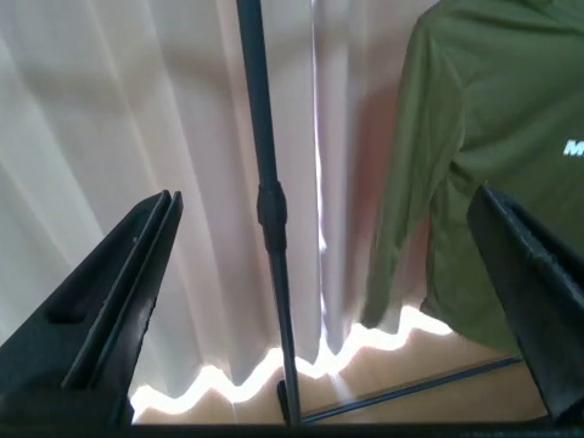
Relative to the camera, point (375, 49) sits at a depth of 53.7 cm.
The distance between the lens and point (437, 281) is 67.9 cm.
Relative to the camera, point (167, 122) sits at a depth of 54.9 cm.
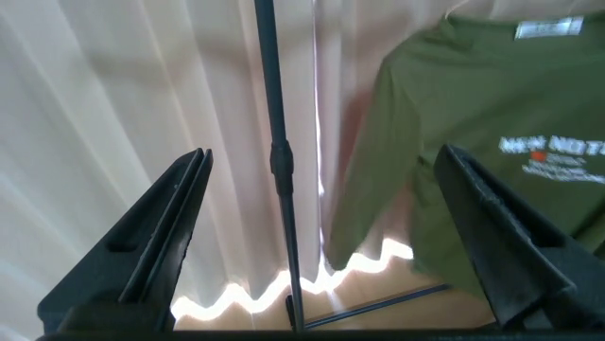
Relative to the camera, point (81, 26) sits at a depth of 43.7 cm.
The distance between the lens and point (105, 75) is 48.6 cm.
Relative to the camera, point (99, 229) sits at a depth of 68.9 cm.
